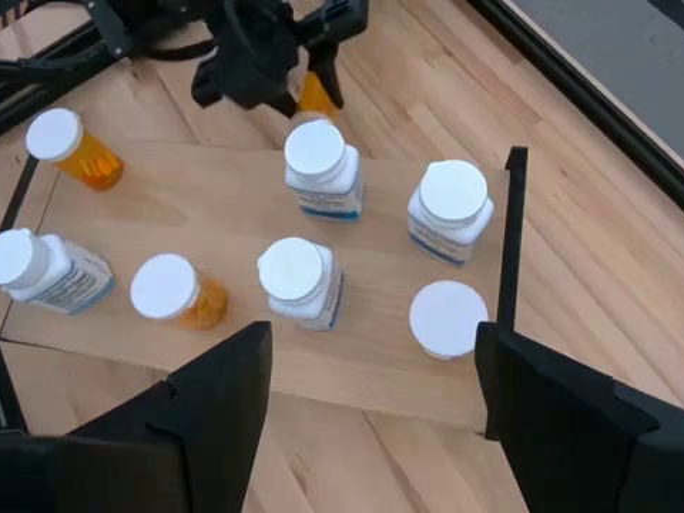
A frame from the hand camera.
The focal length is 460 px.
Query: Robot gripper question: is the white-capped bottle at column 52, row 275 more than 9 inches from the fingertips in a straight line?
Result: Yes.
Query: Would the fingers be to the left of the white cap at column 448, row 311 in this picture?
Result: Yes.
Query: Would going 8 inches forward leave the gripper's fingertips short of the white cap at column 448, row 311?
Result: No.
